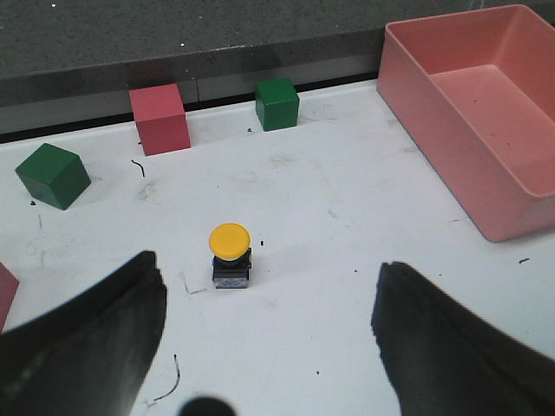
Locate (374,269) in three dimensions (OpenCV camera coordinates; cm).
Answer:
(10.4, 8.8, 46.1)

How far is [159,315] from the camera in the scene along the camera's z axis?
0.358ft

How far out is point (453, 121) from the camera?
48.9cm

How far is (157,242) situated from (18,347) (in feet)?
1.353

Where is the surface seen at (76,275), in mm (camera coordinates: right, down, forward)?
(-207, 89, 441)

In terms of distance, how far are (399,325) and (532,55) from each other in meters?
0.684

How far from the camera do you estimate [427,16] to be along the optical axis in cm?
61.7

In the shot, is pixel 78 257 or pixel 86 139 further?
pixel 86 139

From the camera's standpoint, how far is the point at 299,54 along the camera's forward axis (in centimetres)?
58.4

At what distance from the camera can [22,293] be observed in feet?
1.399

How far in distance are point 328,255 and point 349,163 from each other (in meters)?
0.143

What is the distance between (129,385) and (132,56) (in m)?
0.496

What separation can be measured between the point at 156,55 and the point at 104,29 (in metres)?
0.091

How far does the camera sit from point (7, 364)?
0.215ft

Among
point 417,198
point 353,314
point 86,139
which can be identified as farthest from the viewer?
point 86,139

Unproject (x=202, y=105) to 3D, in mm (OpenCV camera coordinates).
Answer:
(-108, -120, 610)

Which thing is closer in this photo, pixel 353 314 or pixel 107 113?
pixel 353 314

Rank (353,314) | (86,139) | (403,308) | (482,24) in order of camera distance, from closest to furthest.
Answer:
(403,308) < (353,314) < (86,139) < (482,24)

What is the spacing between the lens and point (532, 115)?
626 mm

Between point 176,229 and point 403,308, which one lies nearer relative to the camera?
point 403,308

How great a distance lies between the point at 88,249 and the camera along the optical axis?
0.461 metres

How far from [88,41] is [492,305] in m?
0.558

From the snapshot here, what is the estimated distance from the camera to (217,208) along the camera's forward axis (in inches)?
19.81
